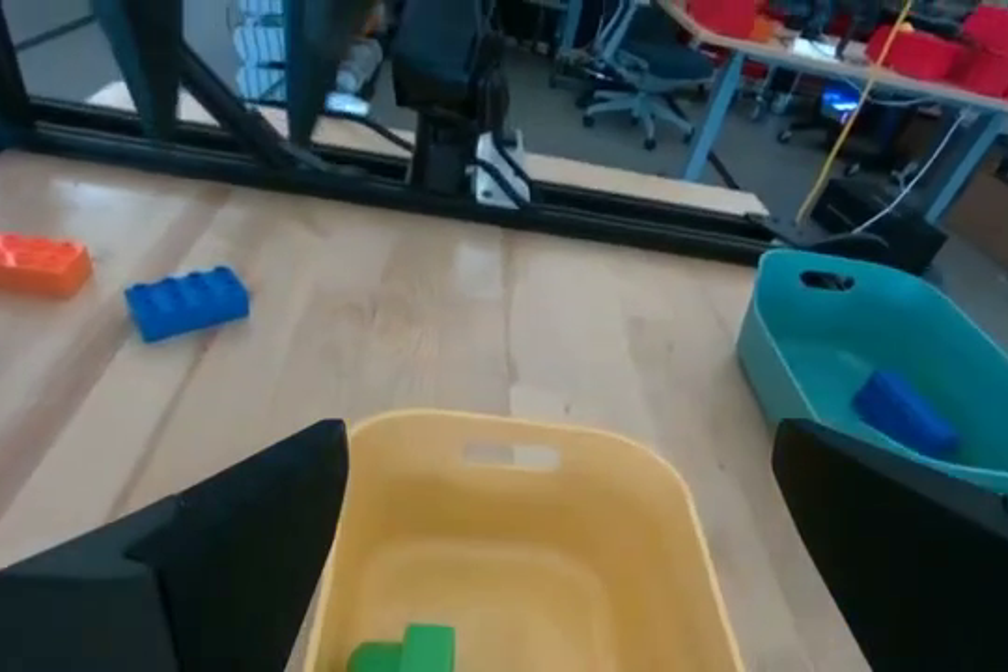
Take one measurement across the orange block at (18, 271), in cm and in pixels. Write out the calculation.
Real size ≈ 3.3 cm
Endpoints: (16, 290), (22, 237)
Size in pixels = √((22 − 16)² + (290 − 237)²) = 53 px
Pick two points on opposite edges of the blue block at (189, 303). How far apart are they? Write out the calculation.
Real size ≈ 3.3 cm
Endpoints: (182, 277), (196, 330)
Size in pixels = √((196 − 182)² + (330 − 277)²) = 55 px
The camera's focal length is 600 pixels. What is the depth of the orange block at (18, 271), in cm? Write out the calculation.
Depth = focal length × real size / size in pixels = 600 × 3.3 / 53 = 37.4 cm
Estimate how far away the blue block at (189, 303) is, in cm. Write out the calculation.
Depth = focal length × real size / size in pixels = 600 × 3.3 / 55 = 36.0 cm
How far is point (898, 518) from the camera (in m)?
0.08
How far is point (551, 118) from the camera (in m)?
3.22
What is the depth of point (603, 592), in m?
0.27
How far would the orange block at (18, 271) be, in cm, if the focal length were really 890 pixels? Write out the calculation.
Depth = focal length × real size / size in pixels = 890 × 3.3 / 53 = 55.4 cm
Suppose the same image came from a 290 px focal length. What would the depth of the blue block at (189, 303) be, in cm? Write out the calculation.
Depth = focal length × real size / size in pixels = 290 × 3.3 / 55 = 17.4 cm
